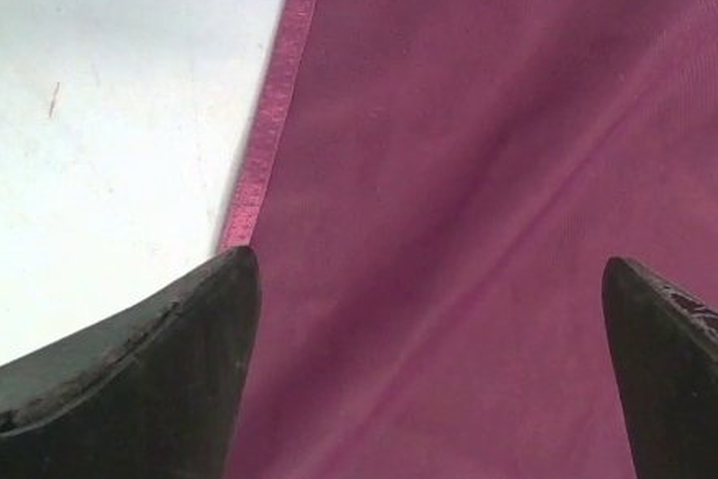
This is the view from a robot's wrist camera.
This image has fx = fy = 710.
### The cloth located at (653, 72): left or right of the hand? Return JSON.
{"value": "right"}

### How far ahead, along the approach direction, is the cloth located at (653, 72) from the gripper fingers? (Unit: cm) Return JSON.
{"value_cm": 9.9}

